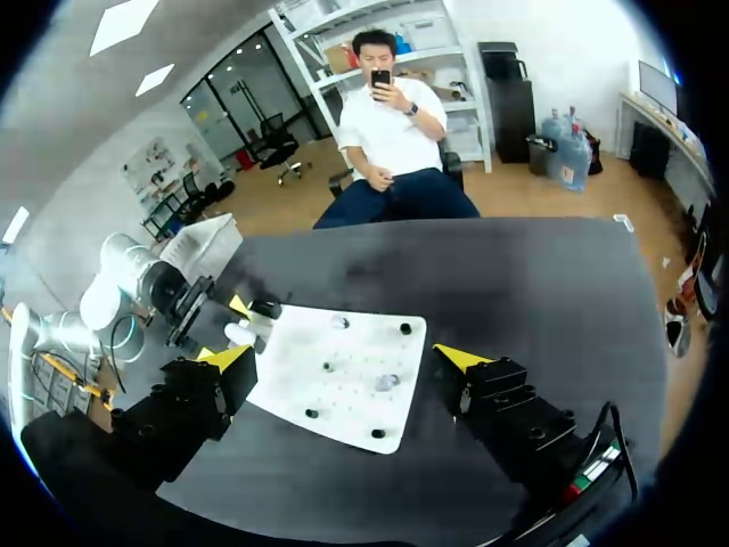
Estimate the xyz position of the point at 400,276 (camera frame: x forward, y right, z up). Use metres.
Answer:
(0.330, 0.068, -0.015)

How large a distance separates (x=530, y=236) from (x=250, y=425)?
1.552 ft

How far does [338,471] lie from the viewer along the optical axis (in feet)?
0.606

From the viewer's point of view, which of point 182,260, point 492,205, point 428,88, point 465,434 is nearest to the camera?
point 465,434

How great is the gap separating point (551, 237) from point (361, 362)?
1.048 ft

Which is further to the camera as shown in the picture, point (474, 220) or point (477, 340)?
point (474, 220)

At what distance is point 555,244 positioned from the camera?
0.827 ft

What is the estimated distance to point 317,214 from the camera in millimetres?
2086

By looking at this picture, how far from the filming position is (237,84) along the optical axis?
3037 mm

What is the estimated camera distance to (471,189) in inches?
60.24

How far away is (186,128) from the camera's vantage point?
11.984ft

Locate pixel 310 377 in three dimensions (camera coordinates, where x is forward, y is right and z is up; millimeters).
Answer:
(270, -50, -137)

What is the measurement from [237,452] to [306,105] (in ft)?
13.630

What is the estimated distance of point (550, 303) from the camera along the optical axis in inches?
8.30

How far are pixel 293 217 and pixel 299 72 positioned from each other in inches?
100.74

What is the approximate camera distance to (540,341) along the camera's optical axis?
0.193m

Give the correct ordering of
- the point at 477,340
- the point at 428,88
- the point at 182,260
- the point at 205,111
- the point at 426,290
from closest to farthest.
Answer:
the point at 477,340 < the point at 426,290 < the point at 182,260 < the point at 428,88 < the point at 205,111

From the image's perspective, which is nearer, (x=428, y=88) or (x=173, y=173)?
(x=428, y=88)

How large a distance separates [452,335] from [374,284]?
0.438 ft

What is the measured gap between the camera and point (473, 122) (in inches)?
57.30

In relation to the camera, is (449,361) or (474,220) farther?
(474,220)

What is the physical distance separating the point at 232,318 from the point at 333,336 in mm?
227

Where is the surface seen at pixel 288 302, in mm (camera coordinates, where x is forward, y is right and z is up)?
(379, -101, -60)
